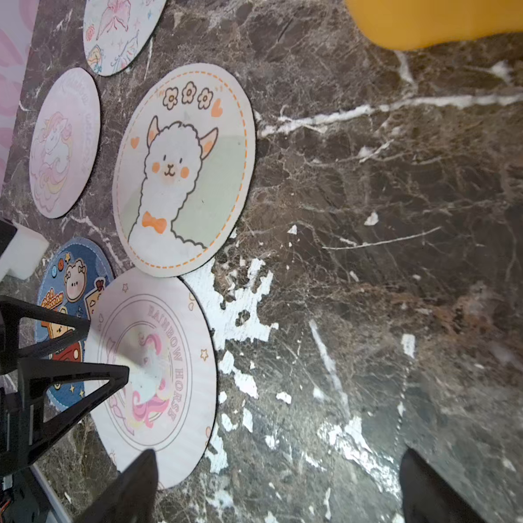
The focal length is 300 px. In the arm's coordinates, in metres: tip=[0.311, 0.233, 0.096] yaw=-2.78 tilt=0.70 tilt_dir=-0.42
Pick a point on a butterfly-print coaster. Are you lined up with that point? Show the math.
Butterfly-print coaster: at (117, 32)
Where the gripper would land, going straight down: (364, 361)
Error right in the picture ≈ -0.275 m
Error up in the picture ≈ 0.292 m
Picture right, in the arm's axes = (cos(yaw), sin(yaw)) = (cos(-2.78), sin(-2.78)) = (-0.935, -0.354)
Picture up, in the arm's axes = (-sin(yaw), cos(yaw)) = (0.354, -0.935)
Move = error right * picture right + error up * picture up = -0.275 * (-0.935, -0.354) + 0.292 * (0.354, -0.935) = (0.360, -0.176) m
Target = tip + move = (0.311, 0.233) + (0.360, -0.176) = (0.671, 0.057) m
Length of the move = sqrt(0.360^2 + (-0.176)^2) = 0.401 m
Lined up (within 0.02 m)? 0.401 >= 0.02, so no
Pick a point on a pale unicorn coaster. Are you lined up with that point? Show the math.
Pale unicorn coaster: at (64, 142)
Where the gripper would land, going straight down: (364, 361)
Error right in the picture ≈ -0.375 m
Error up in the picture ≈ 0.195 m
Picture right, in the arm's axes = (cos(yaw), sin(yaw)) = (cos(-2.78), sin(-2.78)) = (-0.935, -0.354)
Picture up, in the arm's axes = (-sin(yaw), cos(yaw)) = (0.354, -0.935)
Move = error right * picture right + error up * picture up = -0.375 * (-0.935, -0.354) + 0.195 * (0.354, -0.935) = (0.420, -0.050) m
Target = tip + move = (0.311, 0.233) + (0.420, -0.050) = (0.731, 0.183) m
Length of the move = sqrt(0.420^2 + (-0.050)^2) = 0.423 m
Lined up (within 0.02 m)? 0.423 >= 0.02, so no
